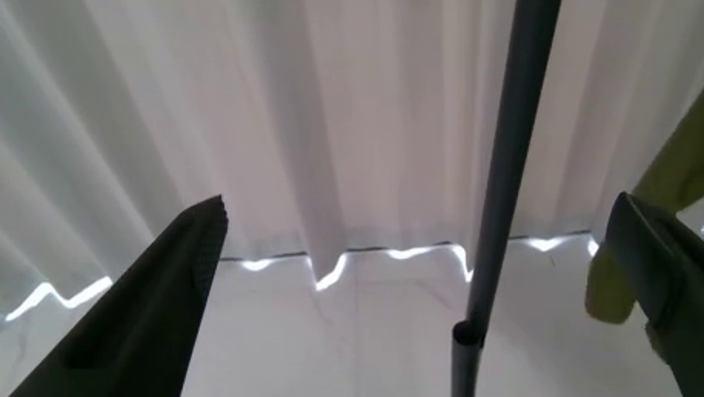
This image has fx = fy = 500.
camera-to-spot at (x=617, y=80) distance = 1045 mm
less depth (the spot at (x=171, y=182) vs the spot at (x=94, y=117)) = the spot at (x=94, y=117)
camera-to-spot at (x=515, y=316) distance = 1255 mm
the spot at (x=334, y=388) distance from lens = 1177 mm
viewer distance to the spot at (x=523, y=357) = 1172 mm
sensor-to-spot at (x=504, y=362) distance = 1169 mm
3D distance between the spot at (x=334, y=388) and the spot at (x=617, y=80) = 946 mm
